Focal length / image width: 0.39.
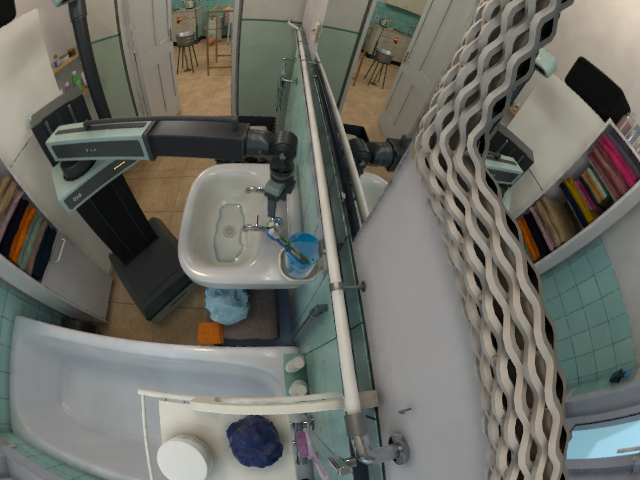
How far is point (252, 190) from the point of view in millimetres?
922

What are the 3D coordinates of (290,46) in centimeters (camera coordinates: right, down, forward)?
(-20.8, -136.8, 141.0)

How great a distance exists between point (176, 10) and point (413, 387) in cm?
640.9

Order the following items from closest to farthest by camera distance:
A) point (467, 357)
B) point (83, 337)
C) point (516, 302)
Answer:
point (516, 302)
point (467, 357)
point (83, 337)

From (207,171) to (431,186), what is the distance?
1.034m

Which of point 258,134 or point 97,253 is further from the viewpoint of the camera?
point 97,253

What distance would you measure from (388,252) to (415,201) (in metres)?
0.082

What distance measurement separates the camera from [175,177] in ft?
6.500

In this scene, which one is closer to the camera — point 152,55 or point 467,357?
point 467,357

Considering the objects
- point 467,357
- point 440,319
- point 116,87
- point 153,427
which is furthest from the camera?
point 116,87

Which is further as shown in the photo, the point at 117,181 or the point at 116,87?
the point at 116,87

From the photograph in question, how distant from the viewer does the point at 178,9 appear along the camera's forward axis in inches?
122.92

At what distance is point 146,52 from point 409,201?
2439 mm

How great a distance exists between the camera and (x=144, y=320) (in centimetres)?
135.3

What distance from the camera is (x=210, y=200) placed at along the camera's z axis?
102.8cm

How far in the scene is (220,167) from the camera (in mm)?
1018

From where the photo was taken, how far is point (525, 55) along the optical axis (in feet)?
0.273

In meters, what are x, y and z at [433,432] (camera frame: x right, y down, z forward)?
(0.112, 0.190, 0.180)

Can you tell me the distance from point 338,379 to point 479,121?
0.504 metres

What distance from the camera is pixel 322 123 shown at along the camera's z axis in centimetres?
63.4

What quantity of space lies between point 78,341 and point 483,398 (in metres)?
1.416

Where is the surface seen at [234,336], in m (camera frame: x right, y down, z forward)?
(-0.349, 0.394, 0.939)

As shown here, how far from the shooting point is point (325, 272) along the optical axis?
0.576 metres
